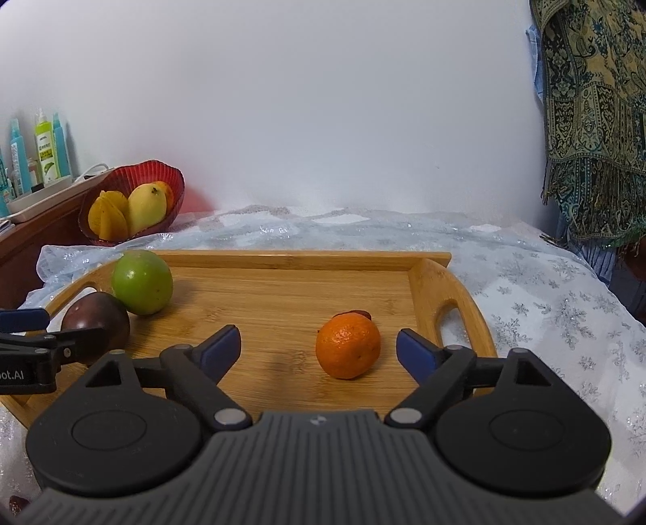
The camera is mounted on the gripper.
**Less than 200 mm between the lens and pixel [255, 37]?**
Nope.

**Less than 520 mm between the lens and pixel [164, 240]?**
Yep.

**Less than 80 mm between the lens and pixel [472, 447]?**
Yep.

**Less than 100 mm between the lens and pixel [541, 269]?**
Nope.

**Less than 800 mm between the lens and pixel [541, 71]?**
Yep.

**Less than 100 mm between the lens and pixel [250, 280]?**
Nope.

